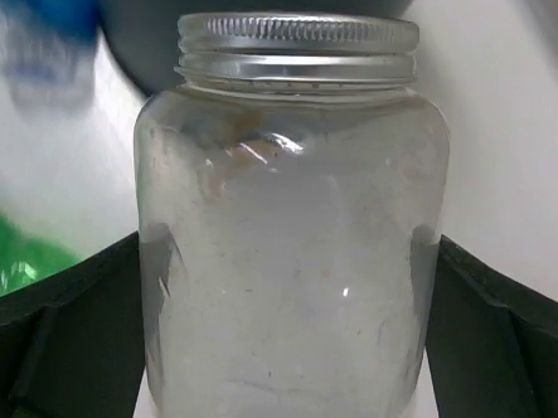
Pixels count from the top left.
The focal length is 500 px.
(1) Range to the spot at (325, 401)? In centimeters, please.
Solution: 12 centimeters
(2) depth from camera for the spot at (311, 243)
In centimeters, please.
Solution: 11 centimeters
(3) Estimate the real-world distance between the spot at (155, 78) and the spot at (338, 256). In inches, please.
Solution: 11 inches
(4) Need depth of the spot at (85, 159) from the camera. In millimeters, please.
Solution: 379 millimeters
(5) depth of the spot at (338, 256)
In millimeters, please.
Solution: 111 millimeters
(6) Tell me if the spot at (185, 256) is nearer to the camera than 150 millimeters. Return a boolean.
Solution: True
